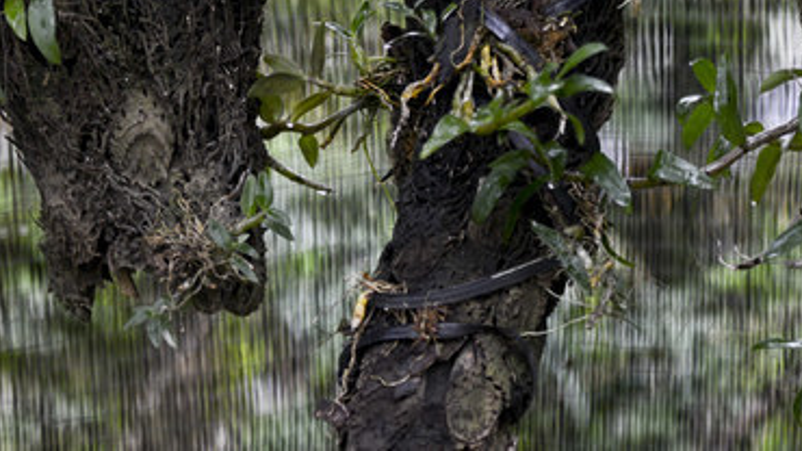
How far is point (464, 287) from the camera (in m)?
3.89
